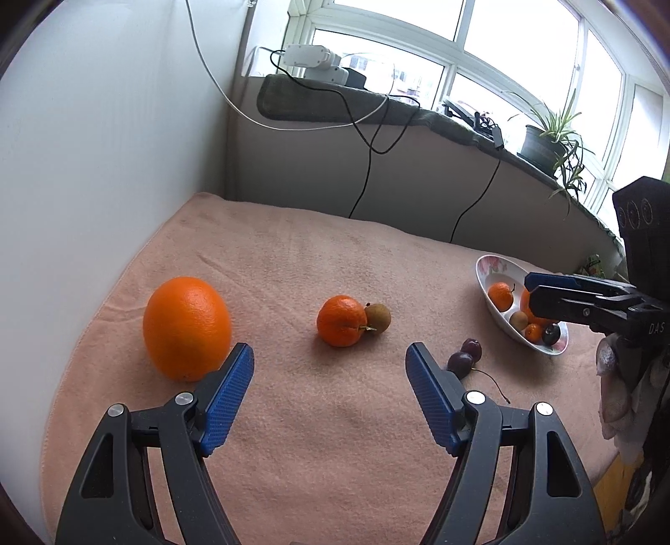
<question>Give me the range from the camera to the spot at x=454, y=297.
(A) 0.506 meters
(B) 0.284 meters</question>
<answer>(B)</answer>
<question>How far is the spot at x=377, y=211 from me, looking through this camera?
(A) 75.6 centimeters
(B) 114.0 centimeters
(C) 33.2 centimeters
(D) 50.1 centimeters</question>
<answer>(D)</answer>
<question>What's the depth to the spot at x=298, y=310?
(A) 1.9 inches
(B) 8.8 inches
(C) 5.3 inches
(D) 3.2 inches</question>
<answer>(B)</answer>
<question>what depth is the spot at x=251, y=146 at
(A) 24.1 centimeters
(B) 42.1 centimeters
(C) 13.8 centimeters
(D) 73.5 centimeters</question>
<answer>(B)</answer>
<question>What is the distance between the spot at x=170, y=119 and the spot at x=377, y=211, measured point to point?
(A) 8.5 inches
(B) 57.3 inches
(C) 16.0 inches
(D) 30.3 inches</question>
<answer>(C)</answer>
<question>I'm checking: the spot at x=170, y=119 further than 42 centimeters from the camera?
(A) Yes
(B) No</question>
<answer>(B)</answer>
